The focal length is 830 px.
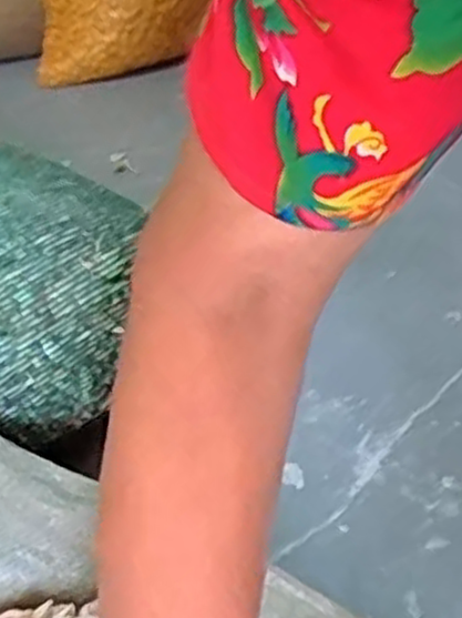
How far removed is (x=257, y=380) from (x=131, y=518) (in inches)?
3.05

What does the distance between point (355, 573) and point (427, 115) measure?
380 mm

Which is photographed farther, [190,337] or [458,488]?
[458,488]

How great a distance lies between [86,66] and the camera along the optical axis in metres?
1.373

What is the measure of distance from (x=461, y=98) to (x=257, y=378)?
0.458 ft

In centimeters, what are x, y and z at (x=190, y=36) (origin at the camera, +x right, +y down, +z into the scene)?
(-7.3, -48.4, 145.9)

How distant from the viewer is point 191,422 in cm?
33.4

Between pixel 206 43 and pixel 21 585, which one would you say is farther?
pixel 21 585

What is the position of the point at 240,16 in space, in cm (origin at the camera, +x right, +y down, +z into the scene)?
(0.3, -10.0, 28.2)

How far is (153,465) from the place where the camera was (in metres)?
0.331

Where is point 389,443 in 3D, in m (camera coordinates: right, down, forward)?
(0.123, 0.105, 0.678)

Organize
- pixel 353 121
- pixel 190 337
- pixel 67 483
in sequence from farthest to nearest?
1. pixel 67 483
2. pixel 190 337
3. pixel 353 121

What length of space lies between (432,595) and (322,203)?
359 millimetres

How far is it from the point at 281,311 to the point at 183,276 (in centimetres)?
4.6

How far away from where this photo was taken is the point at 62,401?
24.14 inches

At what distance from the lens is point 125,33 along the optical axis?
1.348 m

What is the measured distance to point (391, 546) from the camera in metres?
0.593

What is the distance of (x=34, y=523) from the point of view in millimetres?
530

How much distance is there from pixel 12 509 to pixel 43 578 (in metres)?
0.051

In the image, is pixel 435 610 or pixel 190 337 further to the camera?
pixel 435 610

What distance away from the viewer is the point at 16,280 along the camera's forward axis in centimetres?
58.8

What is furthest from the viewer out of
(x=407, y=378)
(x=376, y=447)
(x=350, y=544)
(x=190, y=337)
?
(x=407, y=378)

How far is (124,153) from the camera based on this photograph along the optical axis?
1.146 metres
